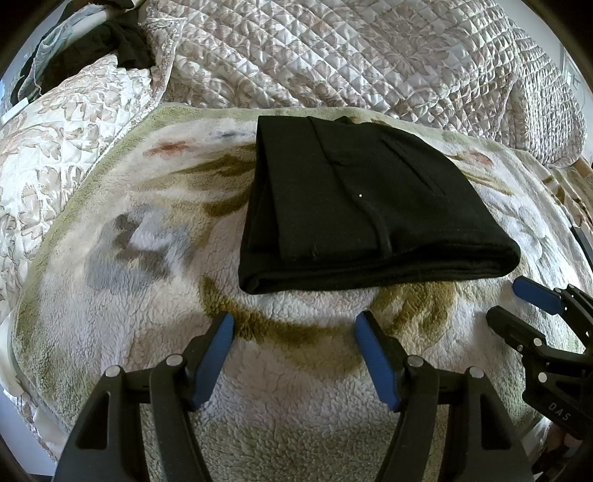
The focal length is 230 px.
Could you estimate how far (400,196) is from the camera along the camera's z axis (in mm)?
134

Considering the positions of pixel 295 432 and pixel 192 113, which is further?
pixel 192 113

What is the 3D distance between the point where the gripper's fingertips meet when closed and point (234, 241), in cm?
6.5

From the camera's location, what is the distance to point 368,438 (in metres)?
0.07

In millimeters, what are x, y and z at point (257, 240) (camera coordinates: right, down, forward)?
(-21, -8, 129)

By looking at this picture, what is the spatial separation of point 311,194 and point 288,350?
3.62 inches

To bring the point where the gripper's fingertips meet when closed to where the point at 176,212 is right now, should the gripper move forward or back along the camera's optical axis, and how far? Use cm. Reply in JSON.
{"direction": "forward", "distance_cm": 3.4}

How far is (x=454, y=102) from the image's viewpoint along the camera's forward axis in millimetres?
325

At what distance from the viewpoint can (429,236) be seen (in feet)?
0.36

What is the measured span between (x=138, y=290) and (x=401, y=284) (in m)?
0.16

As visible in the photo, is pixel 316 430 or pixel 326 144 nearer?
pixel 316 430

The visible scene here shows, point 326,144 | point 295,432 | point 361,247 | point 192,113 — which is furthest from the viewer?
point 192,113

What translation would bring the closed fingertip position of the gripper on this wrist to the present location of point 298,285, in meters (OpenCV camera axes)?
(0.003, -0.018, -0.006)

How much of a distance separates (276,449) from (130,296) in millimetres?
117

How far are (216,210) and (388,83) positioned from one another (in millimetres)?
415

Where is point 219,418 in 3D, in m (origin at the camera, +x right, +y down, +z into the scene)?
(-0.034, 0.075, 0.081)

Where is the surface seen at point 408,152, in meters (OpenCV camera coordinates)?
(0.108, -0.095, 0.178)

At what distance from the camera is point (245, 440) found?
7.5 centimetres

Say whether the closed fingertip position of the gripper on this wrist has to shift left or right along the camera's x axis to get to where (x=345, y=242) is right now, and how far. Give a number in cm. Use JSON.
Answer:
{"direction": "right", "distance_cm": 2.6}

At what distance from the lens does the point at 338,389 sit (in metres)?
0.09

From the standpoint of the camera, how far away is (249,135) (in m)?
0.26

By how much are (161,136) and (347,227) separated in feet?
0.97

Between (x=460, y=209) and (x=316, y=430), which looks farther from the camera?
(x=460, y=209)

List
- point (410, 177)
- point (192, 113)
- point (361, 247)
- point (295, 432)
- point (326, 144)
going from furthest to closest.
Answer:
point (192, 113)
point (326, 144)
point (410, 177)
point (361, 247)
point (295, 432)

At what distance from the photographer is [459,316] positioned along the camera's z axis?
4.36 inches

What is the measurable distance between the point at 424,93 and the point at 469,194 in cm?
33.4

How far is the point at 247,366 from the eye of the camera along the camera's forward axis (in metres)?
0.10
